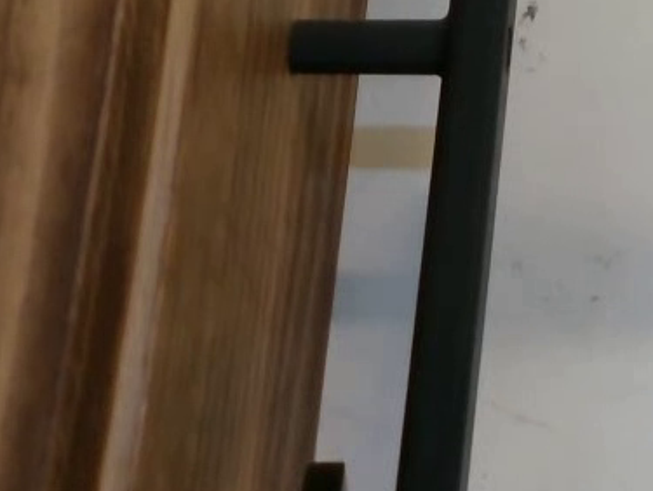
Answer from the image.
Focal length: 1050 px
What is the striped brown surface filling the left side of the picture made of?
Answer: Wood or a wood-look material
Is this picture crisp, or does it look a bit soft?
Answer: It looks a bit soft, with fine details smeared.
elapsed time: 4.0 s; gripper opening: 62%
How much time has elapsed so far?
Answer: 4.0 s
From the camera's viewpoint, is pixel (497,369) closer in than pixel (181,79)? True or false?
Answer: false
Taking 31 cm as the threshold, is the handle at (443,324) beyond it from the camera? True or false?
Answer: false
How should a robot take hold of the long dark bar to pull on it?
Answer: Close the fingers around the bar from both sides, using the gap behind it, and pull steadily.
